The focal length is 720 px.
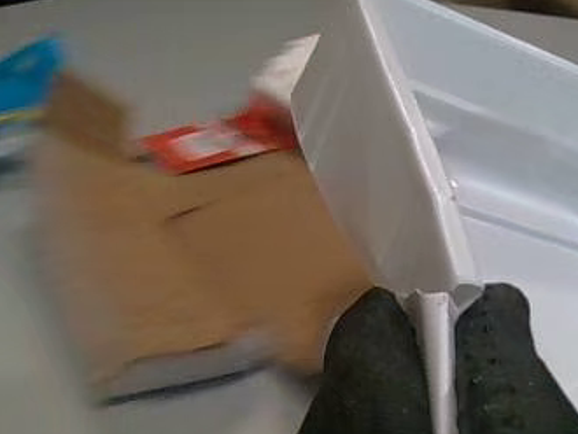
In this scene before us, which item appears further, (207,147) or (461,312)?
(207,147)

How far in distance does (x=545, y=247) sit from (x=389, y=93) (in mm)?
89

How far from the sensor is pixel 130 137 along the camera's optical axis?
441 millimetres

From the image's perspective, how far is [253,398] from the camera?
8.70 inches

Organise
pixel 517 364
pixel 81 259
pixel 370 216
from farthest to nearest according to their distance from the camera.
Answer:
pixel 81 259
pixel 370 216
pixel 517 364

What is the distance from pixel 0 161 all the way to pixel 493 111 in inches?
12.33

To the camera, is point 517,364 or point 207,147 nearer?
point 517,364

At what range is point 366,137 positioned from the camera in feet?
0.39

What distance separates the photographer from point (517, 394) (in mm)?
65

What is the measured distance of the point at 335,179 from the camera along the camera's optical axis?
13.2cm

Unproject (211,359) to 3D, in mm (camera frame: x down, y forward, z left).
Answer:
(45, 224, 24)

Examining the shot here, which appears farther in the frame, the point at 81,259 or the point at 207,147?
the point at 207,147

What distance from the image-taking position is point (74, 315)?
10.04 inches

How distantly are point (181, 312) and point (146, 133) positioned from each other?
231 millimetres

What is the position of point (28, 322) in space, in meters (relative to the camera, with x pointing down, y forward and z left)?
(0.040, 0.271, 0.096)

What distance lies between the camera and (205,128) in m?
0.42

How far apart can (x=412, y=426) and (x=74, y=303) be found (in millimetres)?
213

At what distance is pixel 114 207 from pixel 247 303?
0.09 m

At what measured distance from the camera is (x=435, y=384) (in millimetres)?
73

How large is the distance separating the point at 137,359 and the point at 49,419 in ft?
0.11

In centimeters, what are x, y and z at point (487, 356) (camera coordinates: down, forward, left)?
(1.5, 7.2, -2.1)

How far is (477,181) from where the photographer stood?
6.95 inches

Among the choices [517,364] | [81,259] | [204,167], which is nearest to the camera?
[517,364]
